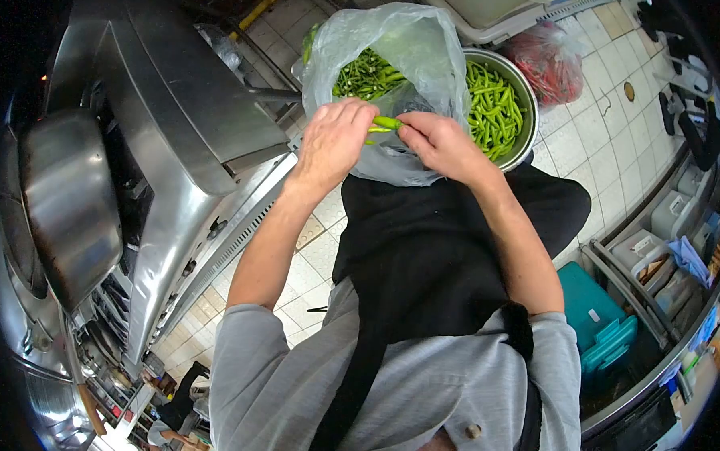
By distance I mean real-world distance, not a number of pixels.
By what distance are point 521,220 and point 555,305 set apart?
0.428ft

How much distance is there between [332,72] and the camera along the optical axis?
1.107 feet

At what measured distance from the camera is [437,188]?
39.7cm

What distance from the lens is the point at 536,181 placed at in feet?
1.741

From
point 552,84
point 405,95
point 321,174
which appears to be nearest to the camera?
point 321,174

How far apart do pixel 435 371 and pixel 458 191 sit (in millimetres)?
294

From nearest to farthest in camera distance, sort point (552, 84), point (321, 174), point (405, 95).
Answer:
point (321, 174)
point (405, 95)
point (552, 84)

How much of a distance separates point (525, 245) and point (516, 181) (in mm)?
465

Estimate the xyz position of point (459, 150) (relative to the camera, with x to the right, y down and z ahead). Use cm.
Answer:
(12.5, -9.5, 28.4)

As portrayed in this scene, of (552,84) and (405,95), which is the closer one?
(405,95)

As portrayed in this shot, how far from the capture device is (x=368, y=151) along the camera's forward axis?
400 millimetres

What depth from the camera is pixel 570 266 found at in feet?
3.331

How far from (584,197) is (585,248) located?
0.921 m

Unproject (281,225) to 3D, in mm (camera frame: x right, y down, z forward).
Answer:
(-106, 0, 323)

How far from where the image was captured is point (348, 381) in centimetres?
17.4

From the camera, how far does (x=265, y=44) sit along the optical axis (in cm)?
85.5

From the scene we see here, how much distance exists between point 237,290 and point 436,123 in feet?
1.166

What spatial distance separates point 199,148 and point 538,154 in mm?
1155

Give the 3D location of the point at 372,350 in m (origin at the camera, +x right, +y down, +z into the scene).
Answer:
(0.010, 0.109, 0.197)

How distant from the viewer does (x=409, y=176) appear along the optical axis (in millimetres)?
365

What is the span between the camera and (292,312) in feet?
4.947

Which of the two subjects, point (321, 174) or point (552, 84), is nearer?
point (321, 174)
